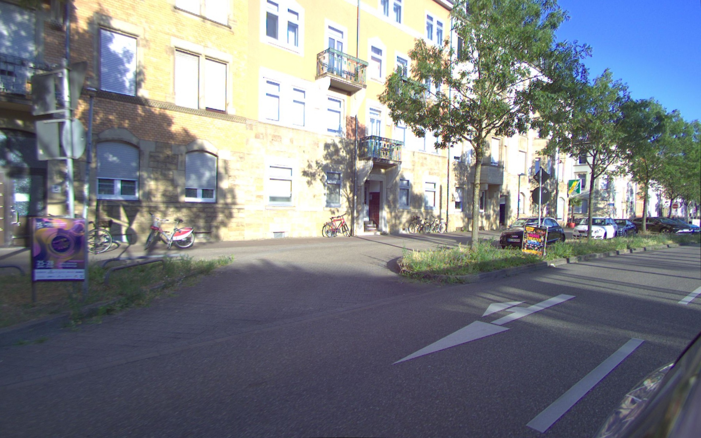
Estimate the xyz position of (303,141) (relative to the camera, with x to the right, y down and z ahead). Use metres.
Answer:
(-2.01, -3.37, 17.34)

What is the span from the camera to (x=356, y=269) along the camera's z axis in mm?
9246

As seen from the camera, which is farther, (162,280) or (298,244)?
(298,244)

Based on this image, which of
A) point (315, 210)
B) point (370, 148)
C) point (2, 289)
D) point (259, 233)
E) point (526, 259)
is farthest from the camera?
point (370, 148)

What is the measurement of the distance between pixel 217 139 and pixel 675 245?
22423 mm

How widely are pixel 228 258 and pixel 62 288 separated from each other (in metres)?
4.21

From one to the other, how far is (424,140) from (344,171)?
7.41 meters

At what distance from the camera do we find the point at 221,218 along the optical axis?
1474 cm

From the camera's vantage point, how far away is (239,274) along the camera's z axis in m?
8.20

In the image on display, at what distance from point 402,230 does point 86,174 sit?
52.5 feet

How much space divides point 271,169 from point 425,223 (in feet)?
37.9

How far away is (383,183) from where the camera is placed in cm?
2114

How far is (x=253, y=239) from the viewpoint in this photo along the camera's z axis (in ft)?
50.6

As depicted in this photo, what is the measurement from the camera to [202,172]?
1448 cm

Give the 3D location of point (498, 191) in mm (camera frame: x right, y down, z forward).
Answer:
(12672, -1862, 30125)

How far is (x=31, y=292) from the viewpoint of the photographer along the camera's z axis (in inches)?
225

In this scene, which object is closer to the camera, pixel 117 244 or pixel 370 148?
pixel 117 244

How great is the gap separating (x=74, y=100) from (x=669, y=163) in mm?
33088

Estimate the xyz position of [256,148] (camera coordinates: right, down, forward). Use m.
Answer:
(-3.88, -2.80, 15.74)

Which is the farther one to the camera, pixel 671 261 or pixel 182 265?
pixel 671 261

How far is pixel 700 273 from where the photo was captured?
9385mm

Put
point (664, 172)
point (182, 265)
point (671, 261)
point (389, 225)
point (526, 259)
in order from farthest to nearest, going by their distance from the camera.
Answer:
point (664, 172)
point (389, 225)
point (671, 261)
point (526, 259)
point (182, 265)

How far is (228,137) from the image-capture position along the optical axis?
49.1ft
